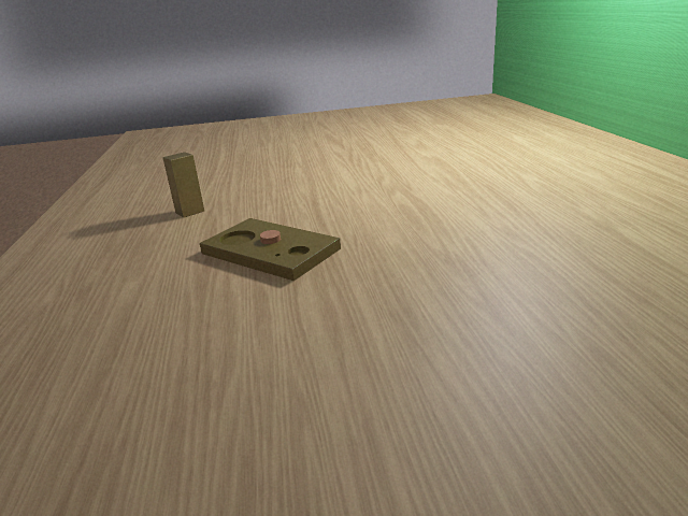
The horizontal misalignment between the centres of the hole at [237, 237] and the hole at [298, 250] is 4 inches.
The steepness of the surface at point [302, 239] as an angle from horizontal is 0 degrees.
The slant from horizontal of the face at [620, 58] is 90 degrees.
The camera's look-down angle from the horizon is 27 degrees.
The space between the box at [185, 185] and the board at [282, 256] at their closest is 4 inches.
